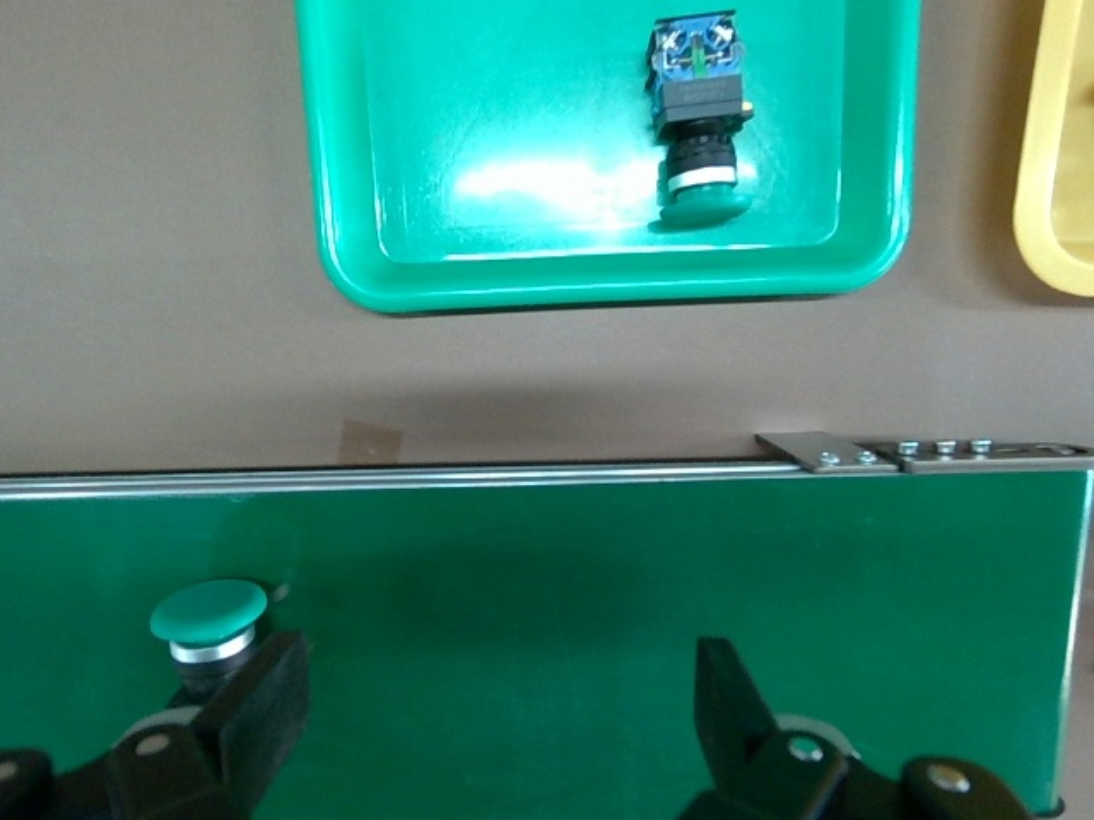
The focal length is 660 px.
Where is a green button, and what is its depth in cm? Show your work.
Location: (207, 614)
Opposite edges: (154, 612), (262, 612)
Size in pixels = 262 - 154 = 108 px
Physical size ≈ 4.2 cm
Depth = focal length * physical size / size in pixels = 660 * 4.2 / 108 = 25.7 cm
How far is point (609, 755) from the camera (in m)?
0.27
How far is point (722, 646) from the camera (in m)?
0.14
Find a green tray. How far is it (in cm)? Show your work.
Location: (488, 154)
Opposite edges: (311, 156), (911, 156)
Size in pixels = 911 - 311 = 600 px
Physical size ≈ 25.3 cm
Depth = focal length * physical size / size in pixels = 660 * 25.3 / 600 = 27.8 cm
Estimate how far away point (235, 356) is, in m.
0.32
